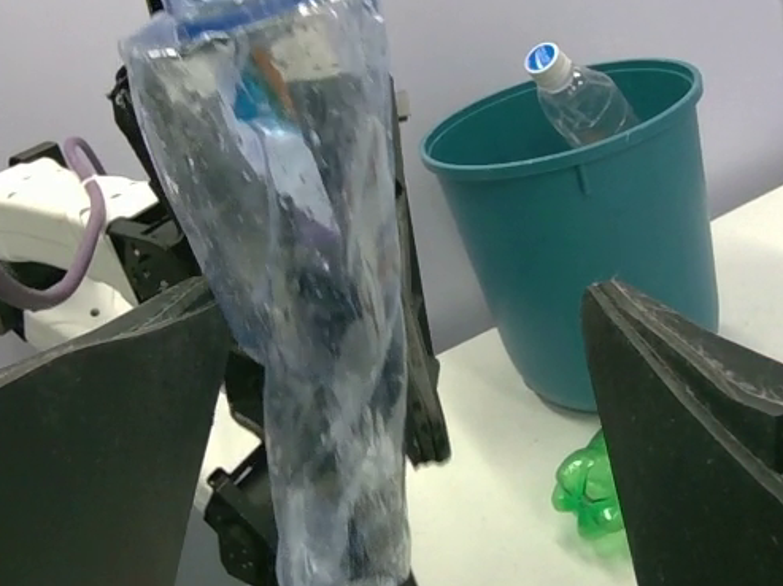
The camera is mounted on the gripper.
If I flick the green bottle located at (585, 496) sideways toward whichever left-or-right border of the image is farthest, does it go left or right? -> Left.
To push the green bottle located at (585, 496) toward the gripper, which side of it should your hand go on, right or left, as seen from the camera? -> Right.
